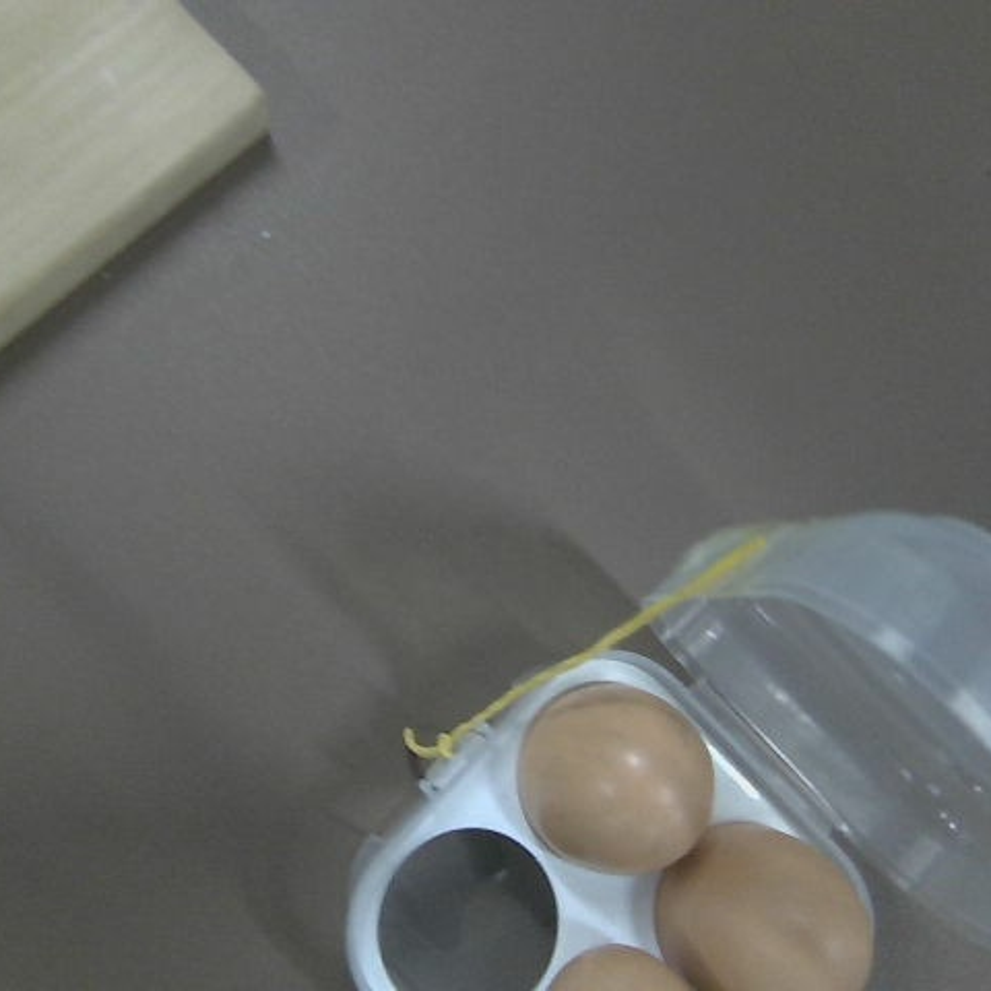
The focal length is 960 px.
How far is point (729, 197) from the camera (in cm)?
29.5
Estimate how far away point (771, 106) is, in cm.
30.3
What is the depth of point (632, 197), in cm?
29.0
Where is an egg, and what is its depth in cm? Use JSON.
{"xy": [758, 913], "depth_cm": 20.5}
